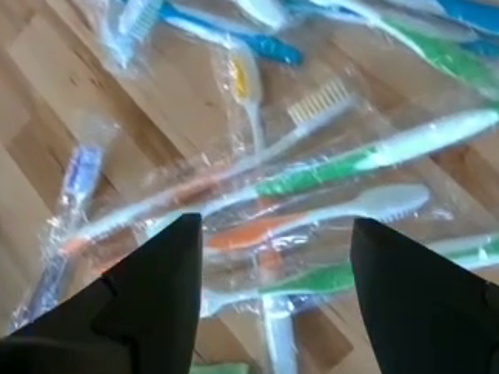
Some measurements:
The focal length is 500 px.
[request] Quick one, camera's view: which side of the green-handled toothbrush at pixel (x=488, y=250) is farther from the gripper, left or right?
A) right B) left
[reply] A
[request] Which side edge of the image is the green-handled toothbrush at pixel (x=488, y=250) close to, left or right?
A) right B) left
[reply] A
